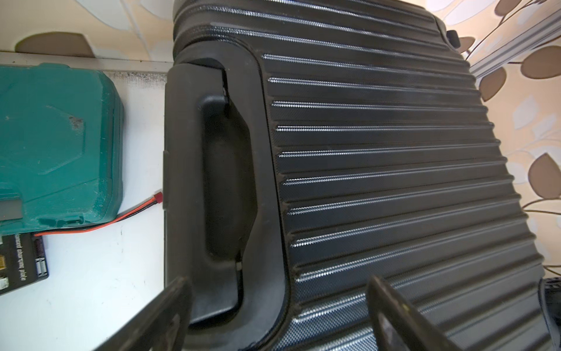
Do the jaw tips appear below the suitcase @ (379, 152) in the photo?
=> Yes.
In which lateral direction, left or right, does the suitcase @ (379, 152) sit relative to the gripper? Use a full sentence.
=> In the photo, the suitcase @ (379, 152) is found to the right of the gripper.
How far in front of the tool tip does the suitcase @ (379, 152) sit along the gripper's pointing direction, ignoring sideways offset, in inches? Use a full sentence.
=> The forward offset of the suitcase @ (379, 152) from the gripper's fingertips along the gripper's pointing direction is 4.0 in.
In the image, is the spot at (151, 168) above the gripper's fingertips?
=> Yes.
